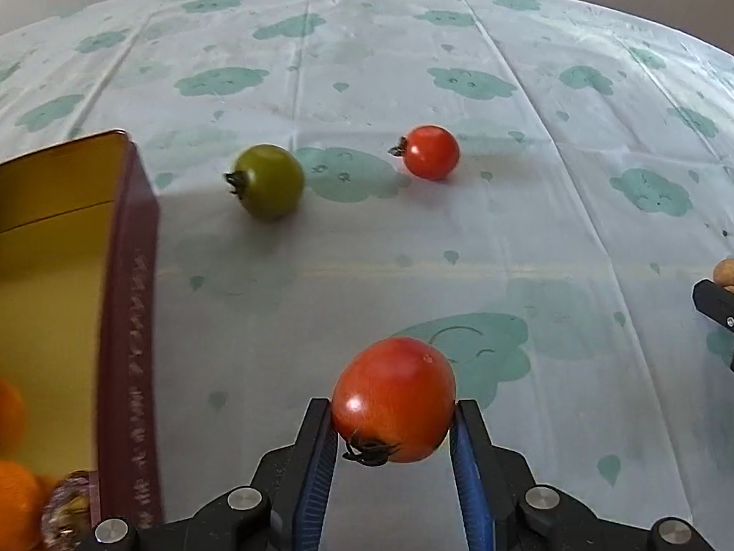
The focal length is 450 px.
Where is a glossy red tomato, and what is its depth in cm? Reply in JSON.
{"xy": [394, 410], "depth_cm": 10.5}
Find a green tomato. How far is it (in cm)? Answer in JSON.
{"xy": [269, 180], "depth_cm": 19.9}
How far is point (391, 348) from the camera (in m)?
0.114
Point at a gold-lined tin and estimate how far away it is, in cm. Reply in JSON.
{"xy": [122, 210], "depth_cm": 15.8}
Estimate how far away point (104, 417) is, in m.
0.114
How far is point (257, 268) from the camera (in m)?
0.204
